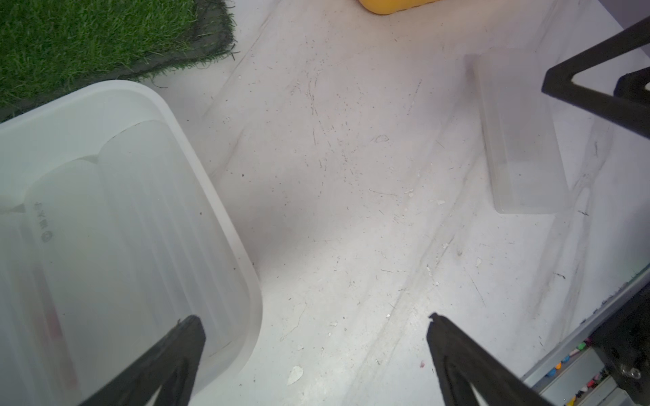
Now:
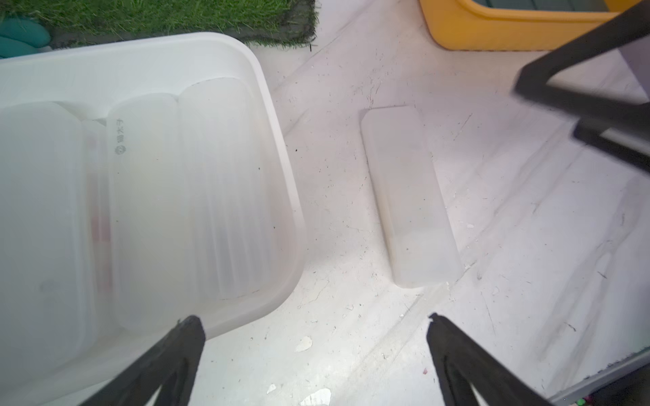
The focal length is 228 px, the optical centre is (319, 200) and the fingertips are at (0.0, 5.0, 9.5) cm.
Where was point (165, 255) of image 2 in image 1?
[124, 333]
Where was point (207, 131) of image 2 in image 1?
[137, 187]
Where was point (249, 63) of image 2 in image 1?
[154, 105]
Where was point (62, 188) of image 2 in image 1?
out of view
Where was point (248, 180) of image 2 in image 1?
[192, 227]
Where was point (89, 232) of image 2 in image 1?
[33, 335]
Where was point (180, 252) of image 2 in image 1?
[140, 325]
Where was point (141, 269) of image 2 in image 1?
[102, 355]
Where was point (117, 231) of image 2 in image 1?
[67, 324]
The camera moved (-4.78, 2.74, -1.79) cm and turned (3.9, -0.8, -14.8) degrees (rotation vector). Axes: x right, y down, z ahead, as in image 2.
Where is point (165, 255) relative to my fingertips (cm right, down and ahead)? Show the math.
Match in image 1: (124, 333)
Lens distortion: small
Without the rotation = (124, 333) rotated by (-3.9, 0.8, 14.8) degrees = (93, 296)
Shift in x = 93 - 165 = -72 px
Pixels from centre = 93 - 319 = -226 px
Depth = (focal length * move right - pixels from centre * move ahead) / shift = (228 * (-4.78) - (-226) * (-1.79)) / (-72) = (-1089.84 - 404.54) / (-72) = -1494.38 / (-72) = 20.8 cm
Right of the camera ≈ -14.1 cm
Down from the camera ≈ 4.8 cm
From the fingertips = (right, down, depth) - fingertips = (-14.1, 4.8, 20.8) - (0.0, 5.0, 9.5) = (-14.1, -0.2, 11.3) cm
Between the fingers? no
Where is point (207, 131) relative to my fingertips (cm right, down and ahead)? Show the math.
Match in image 1: (137, 187)
Lens distortion: small
Without the rotation = (137, 187) rotated by (-3.9, 0.8, 14.8) degrees = (151, 158)
Shift in x = 151 - 207 = -56 px
Pixels from centre = 151 - 319 = -168 px
Depth = (focal length * move right - pixels from centre * move ahead) / shift = (228 * (-4.78) - (-168) * (-1.79)) / (-56) = (-1089.84 - 300.72) / (-56) = -1390.56 / (-56) = 24.8 cm
Right of the camera ≈ -12.2 cm
Down from the camera ≈ -7.0 cm
From the fingertips = (right, down, depth) - fingertips = (-12.2, -7.0, 24.8) - (0.0, 5.0, 9.5) = (-12.2, -12.0, 15.3) cm
Between the fingers? no
